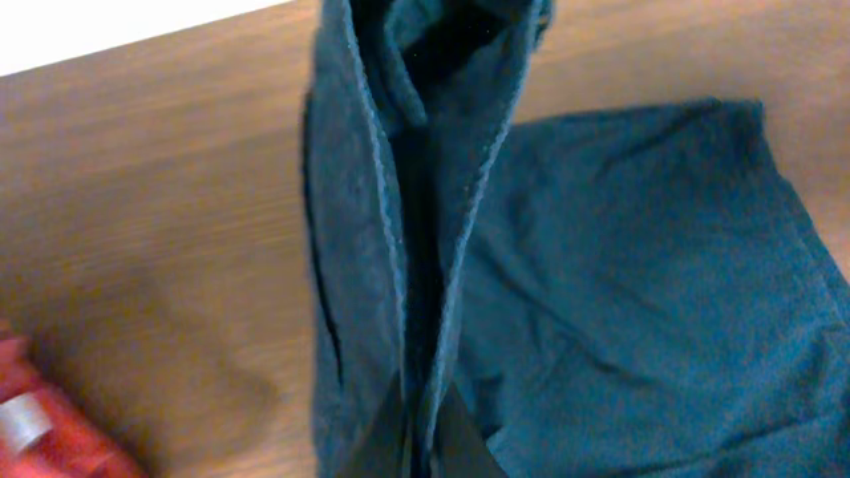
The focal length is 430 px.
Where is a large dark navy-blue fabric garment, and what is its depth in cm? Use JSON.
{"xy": [574, 266], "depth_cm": 29.2}
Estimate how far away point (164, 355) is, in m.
0.309
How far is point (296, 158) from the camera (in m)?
0.354
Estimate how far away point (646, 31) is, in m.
0.353
